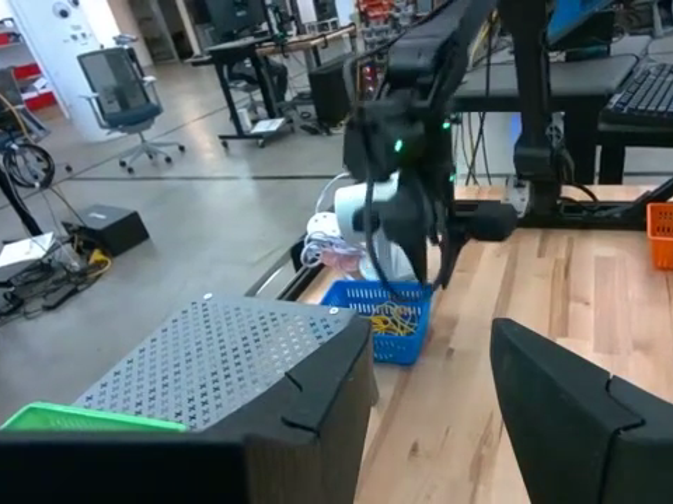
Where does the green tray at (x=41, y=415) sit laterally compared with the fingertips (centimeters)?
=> Left 27.3 centimeters
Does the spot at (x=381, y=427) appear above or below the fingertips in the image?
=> Below
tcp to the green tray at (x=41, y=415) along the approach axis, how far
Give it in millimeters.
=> 177 millimeters
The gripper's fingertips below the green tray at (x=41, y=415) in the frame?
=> No
